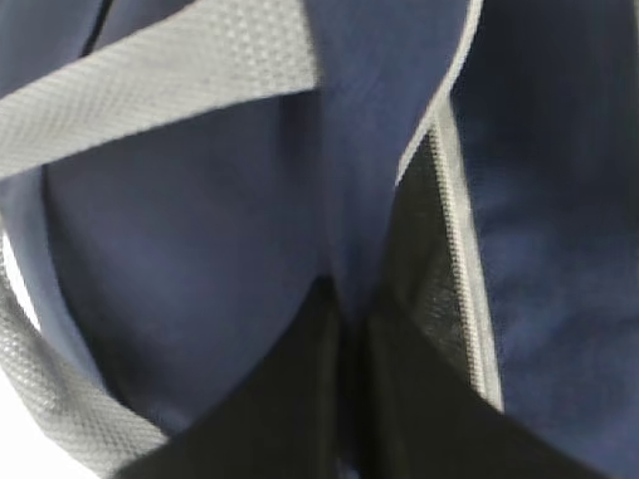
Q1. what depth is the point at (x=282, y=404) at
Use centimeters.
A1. 7.6 centimeters

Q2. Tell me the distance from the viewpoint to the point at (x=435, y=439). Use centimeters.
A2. 6.8 centimeters

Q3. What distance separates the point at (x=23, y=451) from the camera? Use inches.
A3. 12.8 inches

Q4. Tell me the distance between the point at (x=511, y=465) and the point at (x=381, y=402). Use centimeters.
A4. 2.0 centimeters

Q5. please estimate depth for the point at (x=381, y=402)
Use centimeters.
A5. 7.8 centimeters

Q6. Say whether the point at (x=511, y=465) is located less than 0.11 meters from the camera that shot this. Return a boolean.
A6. true

